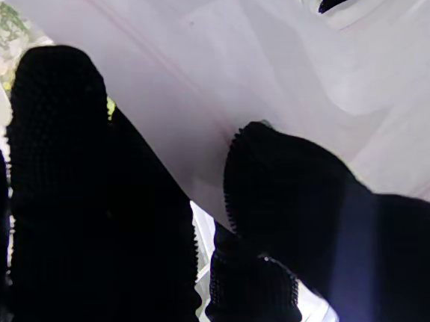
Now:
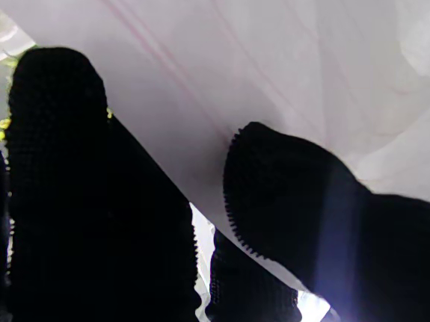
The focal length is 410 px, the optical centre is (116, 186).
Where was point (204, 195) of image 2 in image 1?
moved
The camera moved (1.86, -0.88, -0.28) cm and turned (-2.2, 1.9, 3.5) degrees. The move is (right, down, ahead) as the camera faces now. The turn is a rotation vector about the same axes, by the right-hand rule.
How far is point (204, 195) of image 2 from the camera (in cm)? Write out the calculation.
In image 1: it moved, so can't triangulate
Estimated depth ≈ 10.7 cm
